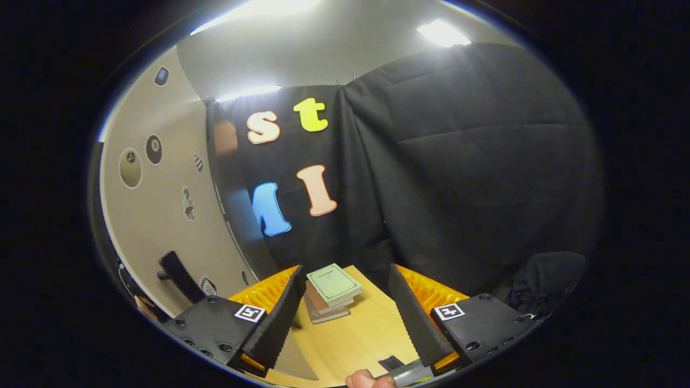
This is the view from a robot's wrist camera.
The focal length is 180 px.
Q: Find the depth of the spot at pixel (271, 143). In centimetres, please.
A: 30.7 cm
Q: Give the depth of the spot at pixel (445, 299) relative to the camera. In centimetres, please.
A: 7.2 cm
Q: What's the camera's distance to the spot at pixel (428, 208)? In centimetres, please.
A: 38.6 cm
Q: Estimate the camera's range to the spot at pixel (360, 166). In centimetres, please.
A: 38.7 cm
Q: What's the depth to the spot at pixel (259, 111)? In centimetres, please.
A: 28.8 cm
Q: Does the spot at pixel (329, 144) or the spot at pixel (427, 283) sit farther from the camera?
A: The spot at pixel (329, 144)
